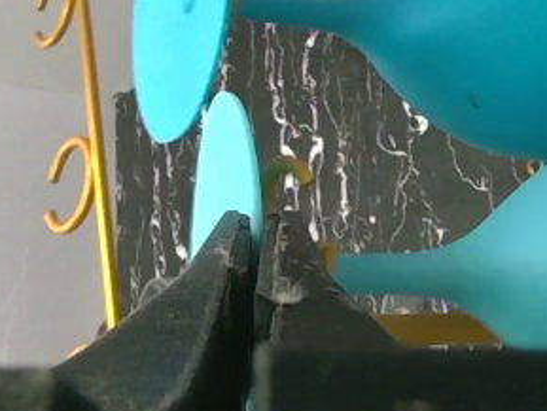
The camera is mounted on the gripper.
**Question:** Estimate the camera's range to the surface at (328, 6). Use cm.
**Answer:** 22.3 cm

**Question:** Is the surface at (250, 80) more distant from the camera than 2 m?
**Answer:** No

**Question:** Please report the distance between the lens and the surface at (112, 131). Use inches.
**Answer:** 44.2 in

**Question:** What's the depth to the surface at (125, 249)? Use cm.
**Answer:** 105.3 cm

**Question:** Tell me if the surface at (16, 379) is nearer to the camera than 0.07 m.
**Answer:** Yes

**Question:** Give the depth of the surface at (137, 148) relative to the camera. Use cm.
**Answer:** 104.8 cm

